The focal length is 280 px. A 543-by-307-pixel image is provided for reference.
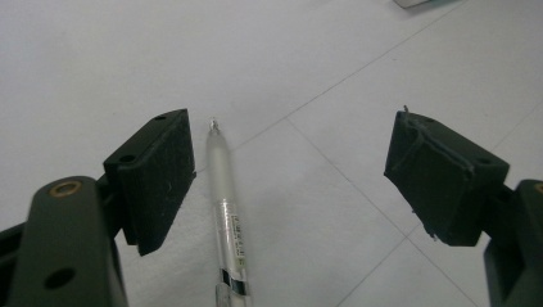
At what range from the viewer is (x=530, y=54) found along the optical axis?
19.9cm

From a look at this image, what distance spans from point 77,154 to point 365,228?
0.163 meters

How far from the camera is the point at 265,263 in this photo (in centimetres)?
12.9

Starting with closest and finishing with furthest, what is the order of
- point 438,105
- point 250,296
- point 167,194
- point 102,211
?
point 102,211 → point 167,194 → point 250,296 → point 438,105

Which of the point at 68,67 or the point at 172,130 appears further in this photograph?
the point at 68,67

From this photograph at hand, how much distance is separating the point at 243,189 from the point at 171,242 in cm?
4.3

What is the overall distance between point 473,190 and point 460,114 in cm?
12.8

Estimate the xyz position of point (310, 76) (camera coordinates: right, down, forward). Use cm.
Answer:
(2.6, -5.2, 19.0)

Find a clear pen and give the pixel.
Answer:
(229, 225)

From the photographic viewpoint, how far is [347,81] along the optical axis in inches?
7.38

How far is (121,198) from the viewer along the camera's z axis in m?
0.075

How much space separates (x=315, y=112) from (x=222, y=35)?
9.9cm

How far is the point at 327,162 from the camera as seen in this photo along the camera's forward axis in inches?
6.15

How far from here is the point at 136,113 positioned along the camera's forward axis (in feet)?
0.569

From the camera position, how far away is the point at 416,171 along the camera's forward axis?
87 mm

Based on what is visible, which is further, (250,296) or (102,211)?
(250,296)

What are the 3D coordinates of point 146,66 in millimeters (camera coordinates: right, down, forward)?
(-87, -61, 195)

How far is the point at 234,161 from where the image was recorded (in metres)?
0.156
